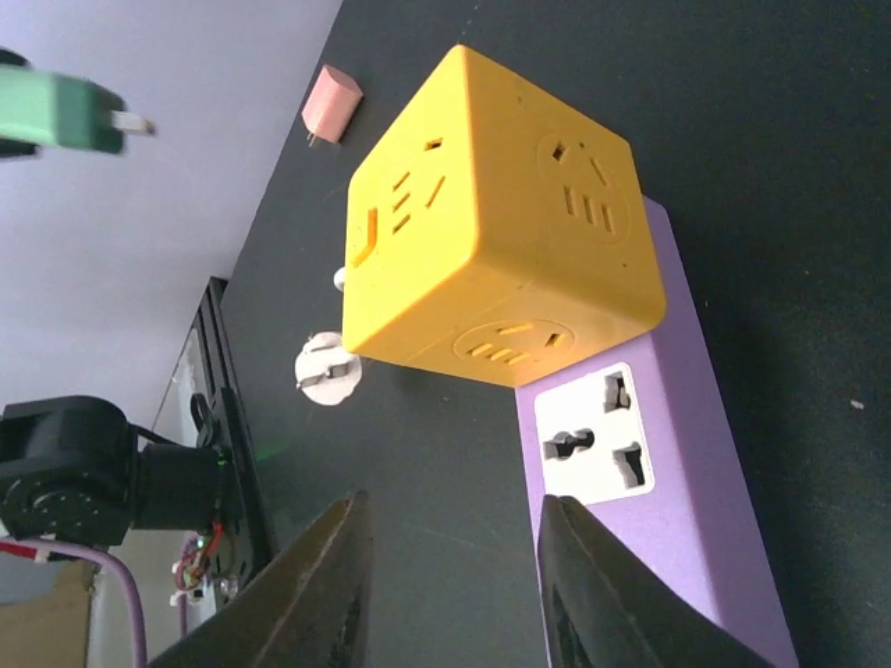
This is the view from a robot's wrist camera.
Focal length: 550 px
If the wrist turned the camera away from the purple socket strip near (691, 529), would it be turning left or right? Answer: left
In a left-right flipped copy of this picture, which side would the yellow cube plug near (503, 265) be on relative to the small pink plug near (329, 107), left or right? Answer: left
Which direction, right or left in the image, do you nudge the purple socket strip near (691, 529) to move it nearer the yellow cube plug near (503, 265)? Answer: left
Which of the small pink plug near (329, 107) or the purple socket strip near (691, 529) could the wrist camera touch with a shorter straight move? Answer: the purple socket strip
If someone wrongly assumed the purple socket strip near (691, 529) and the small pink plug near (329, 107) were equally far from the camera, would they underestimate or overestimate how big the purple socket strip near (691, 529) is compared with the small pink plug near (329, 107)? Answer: overestimate
